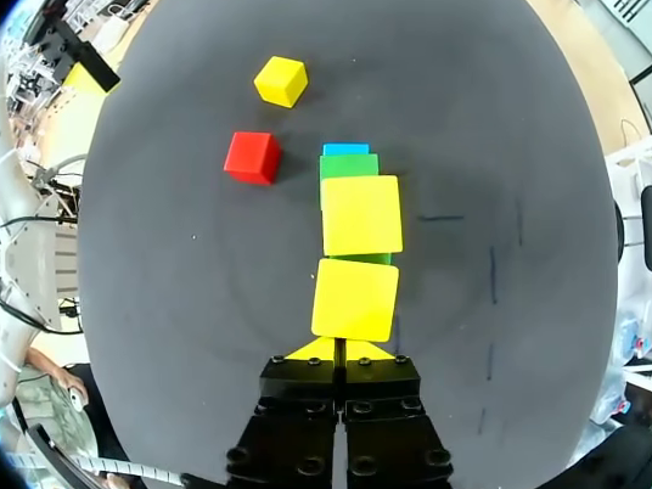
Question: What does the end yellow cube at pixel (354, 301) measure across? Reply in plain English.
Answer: Side to side, the width of the end yellow cube at pixel (354, 301) is about 1.2 inches.

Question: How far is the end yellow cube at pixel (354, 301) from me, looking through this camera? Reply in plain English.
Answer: The range from the camera to the end yellow cube at pixel (354, 301) is 3.7 inches.

